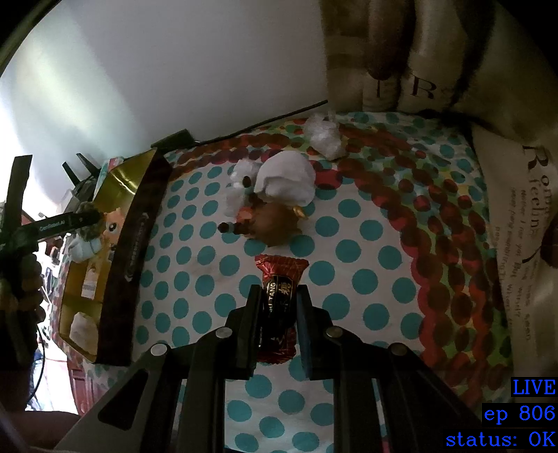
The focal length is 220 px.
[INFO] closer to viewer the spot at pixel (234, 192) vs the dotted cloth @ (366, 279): the dotted cloth @ (366, 279)
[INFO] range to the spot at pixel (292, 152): 21.5 cm
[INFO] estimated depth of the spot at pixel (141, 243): 25.2 cm
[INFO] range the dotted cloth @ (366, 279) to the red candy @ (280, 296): 10.7 cm
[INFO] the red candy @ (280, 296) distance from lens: 10.8 cm
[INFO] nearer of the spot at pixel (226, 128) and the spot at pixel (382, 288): the spot at pixel (382, 288)
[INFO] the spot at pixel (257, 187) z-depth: 21.3 cm
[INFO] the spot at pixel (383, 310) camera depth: 16.4 cm
